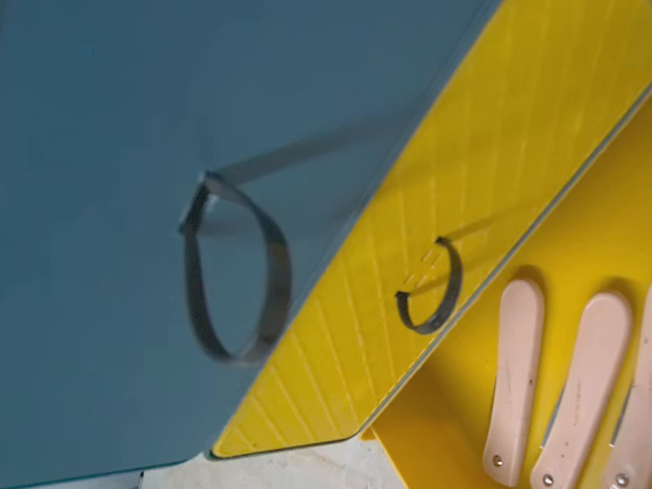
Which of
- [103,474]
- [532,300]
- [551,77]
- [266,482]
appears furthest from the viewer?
[266,482]

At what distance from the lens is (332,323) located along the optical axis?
15.6 cm

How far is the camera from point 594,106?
0.456 ft

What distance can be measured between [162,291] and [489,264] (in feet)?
0.358

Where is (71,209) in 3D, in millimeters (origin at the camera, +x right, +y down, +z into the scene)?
(-42, -4, 98)

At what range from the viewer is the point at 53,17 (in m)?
0.081

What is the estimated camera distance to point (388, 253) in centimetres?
14.5

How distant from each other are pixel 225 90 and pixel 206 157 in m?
0.012

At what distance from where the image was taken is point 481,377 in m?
0.257

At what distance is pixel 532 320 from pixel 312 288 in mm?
141

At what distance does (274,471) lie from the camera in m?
0.392

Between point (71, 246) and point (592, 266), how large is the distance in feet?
0.689

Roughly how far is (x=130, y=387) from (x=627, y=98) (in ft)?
0.520

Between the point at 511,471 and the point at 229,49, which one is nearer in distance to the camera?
the point at 229,49

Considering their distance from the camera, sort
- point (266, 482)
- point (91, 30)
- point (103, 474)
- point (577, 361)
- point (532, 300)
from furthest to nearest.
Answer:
1. point (266, 482)
2. point (532, 300)
3. point (577, 361)
4. point (103, 474)
5. point (91, 30)

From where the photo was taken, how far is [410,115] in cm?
11.6

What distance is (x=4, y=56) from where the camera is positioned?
0.269ft

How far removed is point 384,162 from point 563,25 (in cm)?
5.2

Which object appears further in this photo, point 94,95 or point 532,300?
point 532,300

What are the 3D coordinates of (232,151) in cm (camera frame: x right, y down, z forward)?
(-1.6, -1.5, 10.3)

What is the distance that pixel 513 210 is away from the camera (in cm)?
15.6

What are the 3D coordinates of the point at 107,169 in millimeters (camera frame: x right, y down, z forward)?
(-35, -10, 96)

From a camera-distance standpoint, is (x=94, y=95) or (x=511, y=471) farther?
(x=511, y=471)
